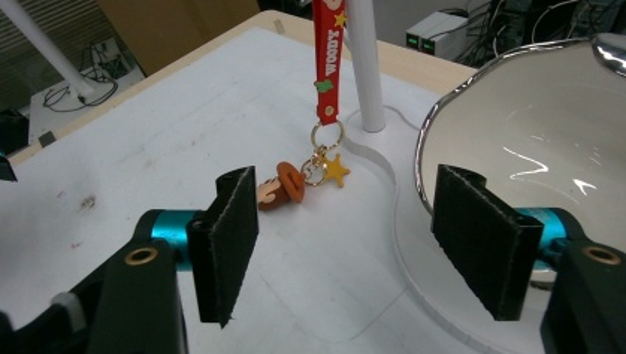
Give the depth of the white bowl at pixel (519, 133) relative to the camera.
197 millimetres from the camera.
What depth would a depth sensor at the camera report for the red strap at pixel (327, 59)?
The depth is 225 millimetres.
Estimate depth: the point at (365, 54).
Approximately 238 millimetres.
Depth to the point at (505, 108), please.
It's roughly 191 millimetres from the lens.
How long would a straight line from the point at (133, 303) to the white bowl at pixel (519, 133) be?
I'd say 217 millimetres.
